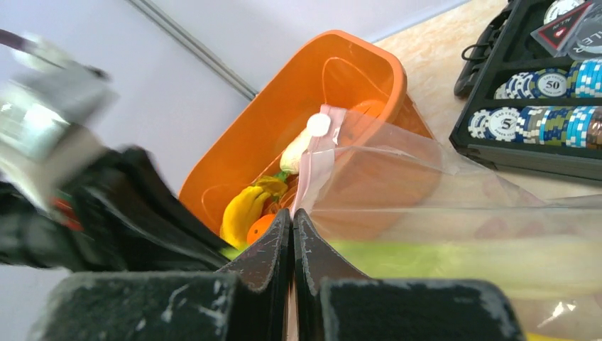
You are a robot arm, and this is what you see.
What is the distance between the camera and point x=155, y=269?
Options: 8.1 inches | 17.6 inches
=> 8.1 inches
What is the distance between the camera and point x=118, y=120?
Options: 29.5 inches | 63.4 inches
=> 29.5 inches
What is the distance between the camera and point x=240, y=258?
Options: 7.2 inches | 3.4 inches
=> 3.4 inches
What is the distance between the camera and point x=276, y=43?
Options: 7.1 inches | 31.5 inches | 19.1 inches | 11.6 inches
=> 31.5 inches
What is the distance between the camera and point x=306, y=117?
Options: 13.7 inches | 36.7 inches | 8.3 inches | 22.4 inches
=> 22.4 inches
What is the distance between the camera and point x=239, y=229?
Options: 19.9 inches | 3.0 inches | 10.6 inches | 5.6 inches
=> 19.9 inches
